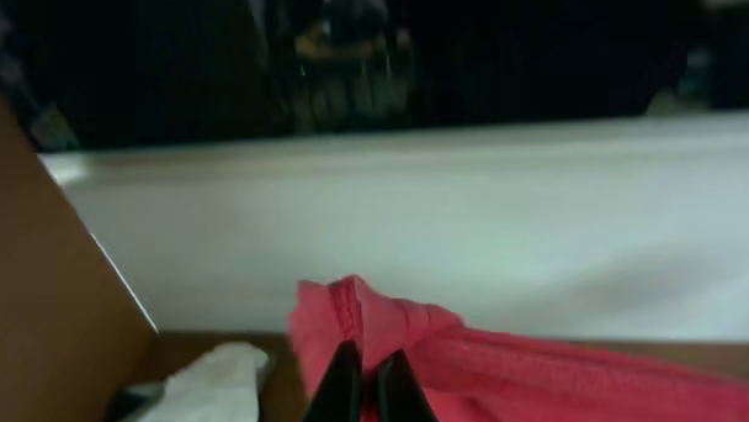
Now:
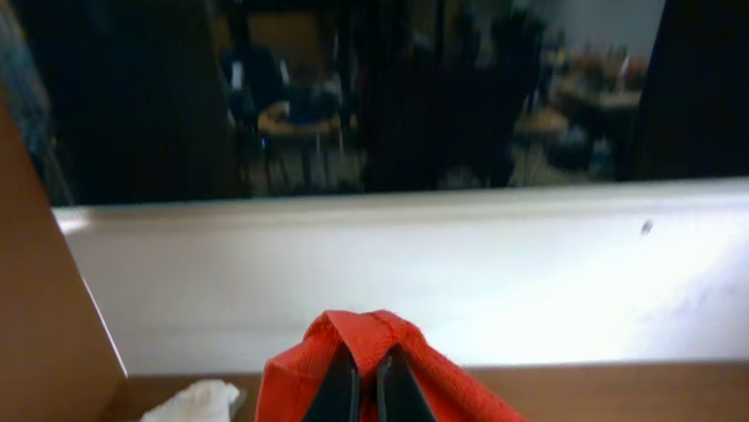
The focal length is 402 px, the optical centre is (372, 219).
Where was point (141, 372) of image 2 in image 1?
[172, 327]
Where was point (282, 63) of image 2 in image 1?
out of view
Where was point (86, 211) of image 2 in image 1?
[84, 158]
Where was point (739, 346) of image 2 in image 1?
out of view
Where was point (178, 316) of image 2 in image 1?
[199, 274]
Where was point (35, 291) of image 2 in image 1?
[31, 250]
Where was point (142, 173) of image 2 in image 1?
[141, 109]
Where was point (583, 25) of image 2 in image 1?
out of view
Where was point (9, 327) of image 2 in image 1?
[2, 292]
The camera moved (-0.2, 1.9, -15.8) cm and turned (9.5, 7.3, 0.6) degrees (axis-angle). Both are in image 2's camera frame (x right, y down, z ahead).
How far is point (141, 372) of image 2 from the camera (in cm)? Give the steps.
In image 1: (172, 327)
Lens distortion: small
With the camera's turn undone = (172, 327) rotated by (-9.5, -7.3, -0.6) degrees = (89, 418)
Parallax in x = 89 − 141 = -52 px
Pixels from centre = 89 − 372 = -283 px
Depth = (focal length × move right − pixels from centre × move ahead) ÷ parallax = (402 × (-0.2) − (-283) × (-15.8)) ÷ (-52) = (-80.4 − 4471.4) ÷ (-52) = -4551.8 ÷ (-52) = 87.5 cm
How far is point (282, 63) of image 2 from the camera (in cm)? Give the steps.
In image 1: out of view, so can't triangulate
Depth ≈ 63.7 cm
